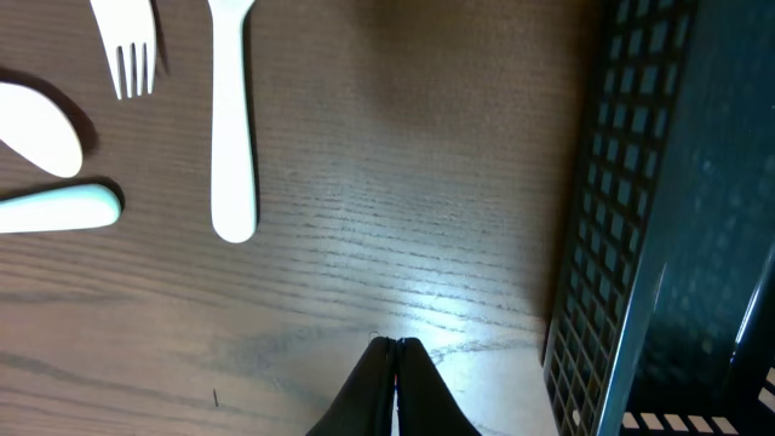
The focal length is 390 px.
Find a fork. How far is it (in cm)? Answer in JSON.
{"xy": [116, 32], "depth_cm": 17.2}
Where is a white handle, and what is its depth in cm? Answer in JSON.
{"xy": [74, 207], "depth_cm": 19.6}
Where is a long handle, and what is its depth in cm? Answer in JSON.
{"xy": [233, 182], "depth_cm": 19.0}
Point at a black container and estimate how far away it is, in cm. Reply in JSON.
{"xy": [660, 346], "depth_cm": 21.0}
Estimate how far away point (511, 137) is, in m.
0.182
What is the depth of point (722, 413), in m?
0.204
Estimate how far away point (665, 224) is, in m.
0.106
